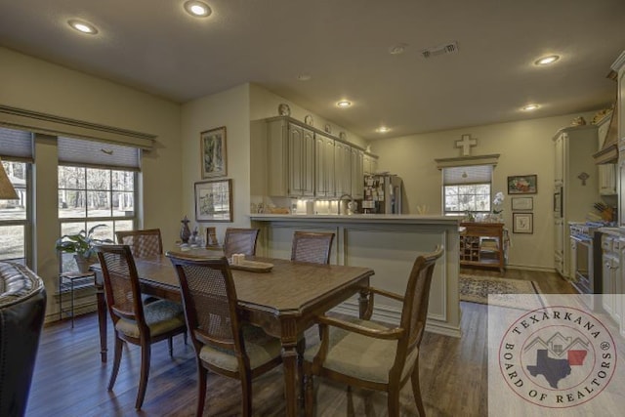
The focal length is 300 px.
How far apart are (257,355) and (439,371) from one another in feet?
4.81

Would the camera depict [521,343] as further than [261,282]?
Yes

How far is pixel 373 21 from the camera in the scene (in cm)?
254

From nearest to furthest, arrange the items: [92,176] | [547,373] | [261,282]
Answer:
[261,282] → [547,373] → [92,176]

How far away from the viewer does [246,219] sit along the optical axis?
3.80 metres

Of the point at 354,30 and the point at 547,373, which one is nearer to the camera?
the point at 547,373

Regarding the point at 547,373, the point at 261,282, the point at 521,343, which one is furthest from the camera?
the point at 521,343

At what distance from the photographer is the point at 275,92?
4098 millimetres

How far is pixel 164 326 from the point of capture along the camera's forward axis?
197 cm

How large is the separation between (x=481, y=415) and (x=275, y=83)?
3754 millimetres

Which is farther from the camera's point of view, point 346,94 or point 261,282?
point 346,94

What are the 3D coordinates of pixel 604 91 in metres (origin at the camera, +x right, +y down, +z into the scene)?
(4.00, -1.60, 4.11)

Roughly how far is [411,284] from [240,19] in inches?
96.9

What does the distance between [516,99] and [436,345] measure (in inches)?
150

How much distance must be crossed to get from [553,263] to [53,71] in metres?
7.75

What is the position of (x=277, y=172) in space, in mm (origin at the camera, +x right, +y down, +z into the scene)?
(-460, -480, 3984)

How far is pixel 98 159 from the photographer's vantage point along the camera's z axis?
3.64 meters

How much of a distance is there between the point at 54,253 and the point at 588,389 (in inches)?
192

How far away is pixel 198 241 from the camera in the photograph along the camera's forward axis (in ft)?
12.8

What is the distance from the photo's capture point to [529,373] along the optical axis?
2195 mm

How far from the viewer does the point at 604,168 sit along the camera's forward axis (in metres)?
4.12

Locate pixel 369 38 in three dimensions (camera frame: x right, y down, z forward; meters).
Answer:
(0.53, -1.58, 2.79)

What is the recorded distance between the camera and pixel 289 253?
12.1 ft
